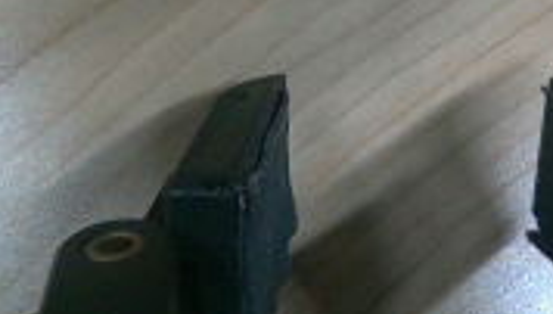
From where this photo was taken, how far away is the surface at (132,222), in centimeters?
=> 7.5 centimeters, roughly.
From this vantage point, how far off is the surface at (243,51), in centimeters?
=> Roughly 11.7 centimeters.
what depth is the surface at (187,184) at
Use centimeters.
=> 7.3 centimeters.
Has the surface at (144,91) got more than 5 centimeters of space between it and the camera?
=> yes
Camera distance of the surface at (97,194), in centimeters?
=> I'd estimate 11.3 centimeters.
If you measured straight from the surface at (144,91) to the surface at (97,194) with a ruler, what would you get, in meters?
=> The distance is about 0.018 meters.
